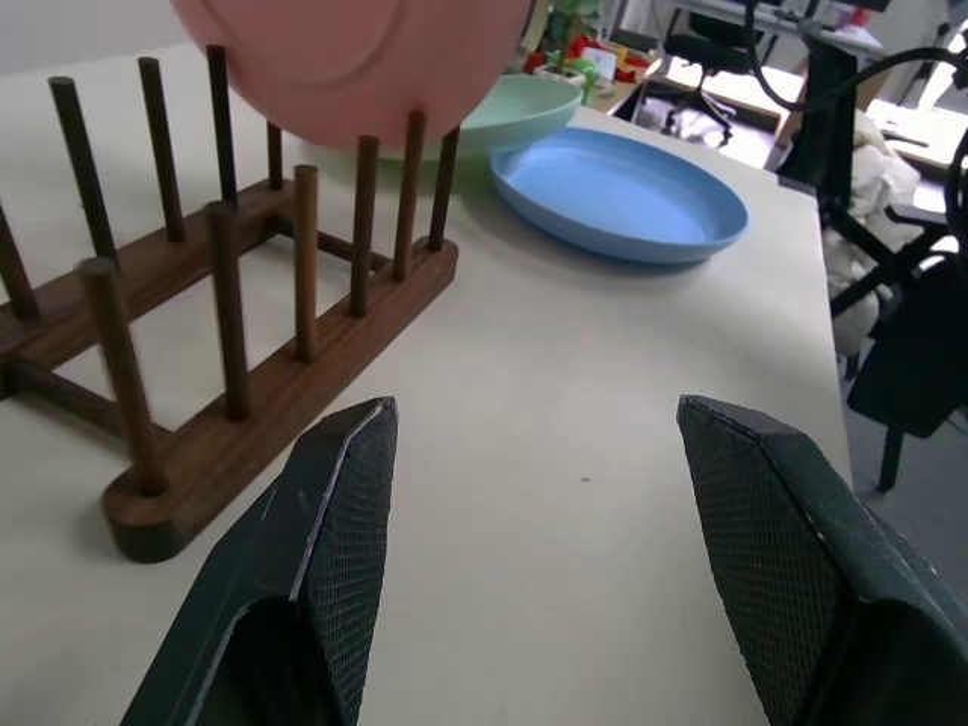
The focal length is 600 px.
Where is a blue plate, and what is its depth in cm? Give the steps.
Position in the image: (620, 197)
Edges: (490, 162), (741, 231)
Size in pixels = √((741 - 490)² + (231 - 162)²) = 260 px
True size ≈ 18.3 cm
Depth = focal length × true size / size in pixels = 600 × 18.3 / 260 = 42.2 cm
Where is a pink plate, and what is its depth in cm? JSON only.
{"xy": [338, 71], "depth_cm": 24.4}
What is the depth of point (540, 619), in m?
0.190
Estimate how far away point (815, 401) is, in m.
0.314
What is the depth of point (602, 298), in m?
0.347
